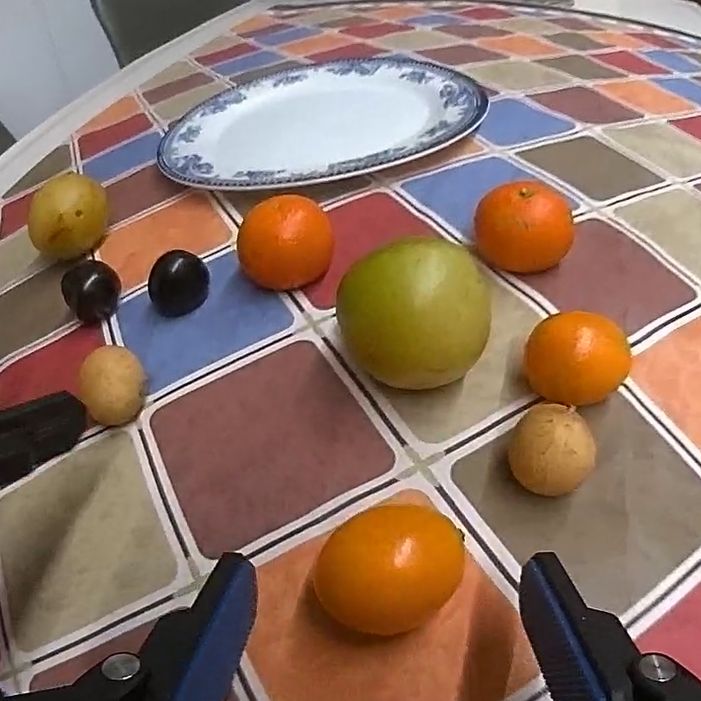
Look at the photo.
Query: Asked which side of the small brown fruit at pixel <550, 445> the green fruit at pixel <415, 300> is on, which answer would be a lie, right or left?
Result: right
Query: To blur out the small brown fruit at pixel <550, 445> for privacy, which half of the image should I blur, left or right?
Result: right
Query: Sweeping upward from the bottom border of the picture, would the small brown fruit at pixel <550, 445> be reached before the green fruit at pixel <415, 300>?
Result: yes
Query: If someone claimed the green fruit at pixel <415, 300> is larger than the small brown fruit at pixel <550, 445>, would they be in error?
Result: no
